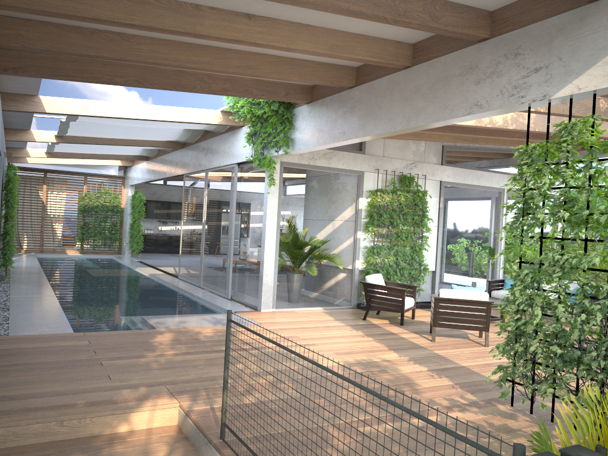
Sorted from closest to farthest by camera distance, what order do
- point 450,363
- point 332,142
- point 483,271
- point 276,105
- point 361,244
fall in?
point 450,363 → point 332,142 → point 276,105 → point 361,244 → point 483,271

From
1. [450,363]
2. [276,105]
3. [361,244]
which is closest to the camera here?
[450,363]

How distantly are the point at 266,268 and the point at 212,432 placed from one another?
5436 millimetres

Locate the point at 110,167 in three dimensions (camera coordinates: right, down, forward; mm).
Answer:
(-7596, -2369, 20695)

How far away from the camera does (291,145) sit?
8.45m

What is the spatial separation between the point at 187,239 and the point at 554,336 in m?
10.2

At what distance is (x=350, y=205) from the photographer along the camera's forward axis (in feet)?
33.1

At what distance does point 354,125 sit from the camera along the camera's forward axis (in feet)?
22.6

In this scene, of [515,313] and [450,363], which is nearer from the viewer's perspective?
[515,313]

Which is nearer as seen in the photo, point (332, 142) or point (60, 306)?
point (332, 142)

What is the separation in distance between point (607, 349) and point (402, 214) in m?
6.75

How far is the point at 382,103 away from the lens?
21.0 feet

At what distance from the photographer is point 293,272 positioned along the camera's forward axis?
953 cm

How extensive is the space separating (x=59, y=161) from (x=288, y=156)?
1249 centimetres

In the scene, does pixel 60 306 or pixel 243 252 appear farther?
pixel 243 252

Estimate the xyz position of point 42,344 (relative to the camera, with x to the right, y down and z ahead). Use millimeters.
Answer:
(-3007, 1341, 6054)

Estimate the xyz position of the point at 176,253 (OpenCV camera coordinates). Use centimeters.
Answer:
(-564, 111, 2320)

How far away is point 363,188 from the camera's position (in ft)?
33.4

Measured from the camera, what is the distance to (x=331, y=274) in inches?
390

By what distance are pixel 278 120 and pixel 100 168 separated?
14.2 metres

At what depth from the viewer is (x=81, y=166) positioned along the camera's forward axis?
2018 cm

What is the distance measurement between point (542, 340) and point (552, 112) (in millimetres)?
4149

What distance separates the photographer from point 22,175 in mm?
19296
